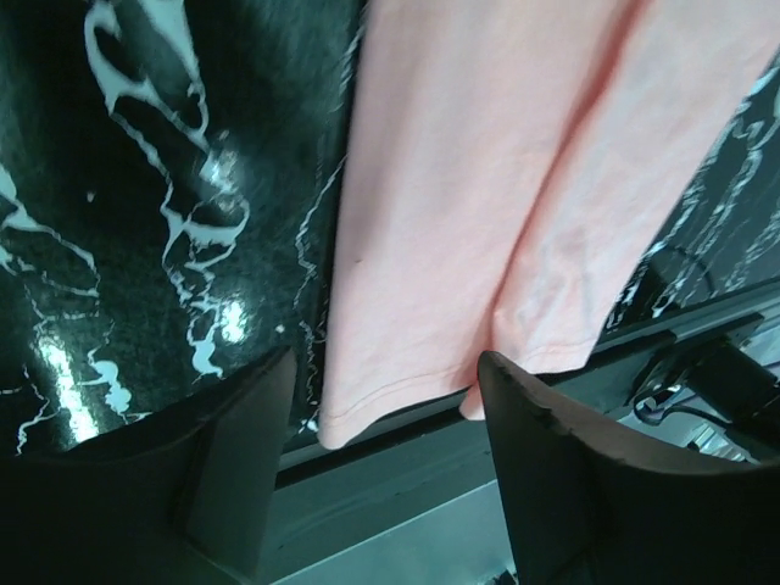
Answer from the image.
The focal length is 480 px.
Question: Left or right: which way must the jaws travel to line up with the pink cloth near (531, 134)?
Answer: Right, as far as I can tell.

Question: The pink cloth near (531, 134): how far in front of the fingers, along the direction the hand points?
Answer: Roughly 90 millimetres.

